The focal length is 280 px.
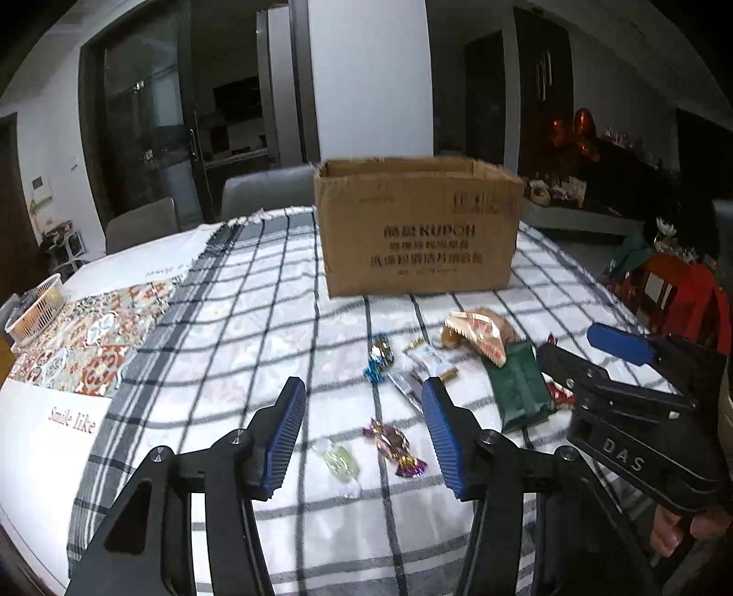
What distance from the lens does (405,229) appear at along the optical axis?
0.284 metres

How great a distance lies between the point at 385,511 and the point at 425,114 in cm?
154.7

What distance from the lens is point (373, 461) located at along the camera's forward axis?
0.185 meters

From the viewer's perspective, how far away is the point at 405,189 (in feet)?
0.837

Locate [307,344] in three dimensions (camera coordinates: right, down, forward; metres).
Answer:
(-0.058, 0.034, 0.288)

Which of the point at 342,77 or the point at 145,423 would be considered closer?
the point at 145,423

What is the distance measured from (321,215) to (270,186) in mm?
549

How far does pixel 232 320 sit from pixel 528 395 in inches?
13.12

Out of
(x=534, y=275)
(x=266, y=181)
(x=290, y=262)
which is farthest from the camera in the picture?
(x=266, y=181)

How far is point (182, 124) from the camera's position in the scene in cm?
107.8

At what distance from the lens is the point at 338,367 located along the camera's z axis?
0.855 ft

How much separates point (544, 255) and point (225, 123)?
3.840 metres

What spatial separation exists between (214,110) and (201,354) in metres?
3.808

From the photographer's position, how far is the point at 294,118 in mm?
1192

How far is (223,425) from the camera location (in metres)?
0.211

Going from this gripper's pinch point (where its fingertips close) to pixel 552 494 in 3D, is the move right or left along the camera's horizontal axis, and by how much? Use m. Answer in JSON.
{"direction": "right", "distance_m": 0.055}

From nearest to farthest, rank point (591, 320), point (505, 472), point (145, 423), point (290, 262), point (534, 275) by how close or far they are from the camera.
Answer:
point (505, 472) < point (145, 423) < point (591, 320) < point (534, 275) < point (290, 262)

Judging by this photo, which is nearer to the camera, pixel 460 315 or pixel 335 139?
pixel 460 315

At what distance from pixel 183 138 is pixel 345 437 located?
5.736ft

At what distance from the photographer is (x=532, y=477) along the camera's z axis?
61mm

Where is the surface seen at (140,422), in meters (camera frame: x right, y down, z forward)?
(-0.227, 0.113, 0.204)

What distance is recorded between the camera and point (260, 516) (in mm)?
150

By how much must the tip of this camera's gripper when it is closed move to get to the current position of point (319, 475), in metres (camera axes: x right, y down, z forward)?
(-0.032, 0.083, 0.047)

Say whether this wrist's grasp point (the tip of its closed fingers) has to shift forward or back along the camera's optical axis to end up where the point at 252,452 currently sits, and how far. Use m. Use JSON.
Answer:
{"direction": "back", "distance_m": 0.058}

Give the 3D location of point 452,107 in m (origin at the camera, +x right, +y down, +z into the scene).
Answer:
(1.115, -2.537, 2.702)

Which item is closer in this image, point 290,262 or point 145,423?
point 145,423

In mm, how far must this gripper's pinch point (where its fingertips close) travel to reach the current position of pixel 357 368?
130
